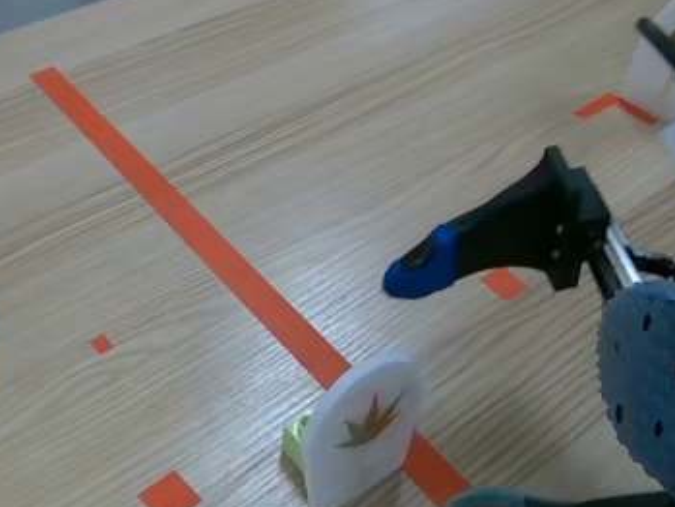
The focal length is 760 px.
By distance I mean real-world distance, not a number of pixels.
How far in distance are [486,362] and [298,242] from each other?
12.1 cm

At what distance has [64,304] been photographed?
0.38 m

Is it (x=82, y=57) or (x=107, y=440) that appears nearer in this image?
(x=107, y=440)

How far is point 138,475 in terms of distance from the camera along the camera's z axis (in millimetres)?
323

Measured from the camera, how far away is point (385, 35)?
595mm

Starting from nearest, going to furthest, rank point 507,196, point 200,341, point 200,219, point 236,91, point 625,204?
1. point 507,196
2. point 200,341
3. point 200,219
4. point 625,204
5. point 236,91

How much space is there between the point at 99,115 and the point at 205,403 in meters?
0.24

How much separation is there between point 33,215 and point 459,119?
286 mm

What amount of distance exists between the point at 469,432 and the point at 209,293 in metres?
0.15

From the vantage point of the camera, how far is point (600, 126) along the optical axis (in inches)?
21.35

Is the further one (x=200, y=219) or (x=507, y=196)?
(x=200, y=219)

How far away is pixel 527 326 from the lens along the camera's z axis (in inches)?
16.15

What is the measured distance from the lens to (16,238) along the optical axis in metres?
0.41

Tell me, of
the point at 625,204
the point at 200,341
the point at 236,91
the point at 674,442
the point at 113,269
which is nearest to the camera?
the point at 674,442

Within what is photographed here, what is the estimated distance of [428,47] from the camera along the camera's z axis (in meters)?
0.59

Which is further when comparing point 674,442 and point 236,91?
point 236,91

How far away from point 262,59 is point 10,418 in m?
0.33

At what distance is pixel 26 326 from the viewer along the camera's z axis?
1.213ft

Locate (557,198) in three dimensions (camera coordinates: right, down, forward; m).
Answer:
(0.084, -0.021, 0.309)

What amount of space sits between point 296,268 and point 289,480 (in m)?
0.13

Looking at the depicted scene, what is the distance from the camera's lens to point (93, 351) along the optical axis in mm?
365

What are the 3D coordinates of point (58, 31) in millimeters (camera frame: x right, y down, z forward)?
(-210, -168, 557)

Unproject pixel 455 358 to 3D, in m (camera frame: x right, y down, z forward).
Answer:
(0.058, 0.053, 0.389)
